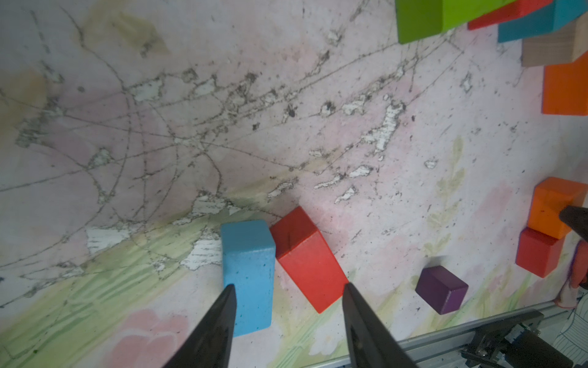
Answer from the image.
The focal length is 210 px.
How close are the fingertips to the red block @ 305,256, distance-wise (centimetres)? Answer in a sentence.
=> Right now, the red block @ 305,256 is 2.9cm from the gripper tips.
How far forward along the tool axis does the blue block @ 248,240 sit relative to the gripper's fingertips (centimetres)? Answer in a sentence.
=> Counting only the direction the gripper points, the blue block @ 248,240 is ahead of the jaw tips by 2.7cm.
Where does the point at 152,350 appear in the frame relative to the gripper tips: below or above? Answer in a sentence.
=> In the frame, the point at 152,350 is below the gripper tips.
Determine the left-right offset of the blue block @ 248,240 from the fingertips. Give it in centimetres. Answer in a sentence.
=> Centering the tool tip on the blue block @ 248,240 calls for a sideways translation of 2.4cm left.
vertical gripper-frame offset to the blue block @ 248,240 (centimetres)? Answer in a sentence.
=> From the hand camera's perspective, the blue block @ 248,240 is offset from the gripper centerline by 0.7cm up.
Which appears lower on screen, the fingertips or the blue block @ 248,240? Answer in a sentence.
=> In the frame, the fingertips appear lower than the blue block @ 248,240.
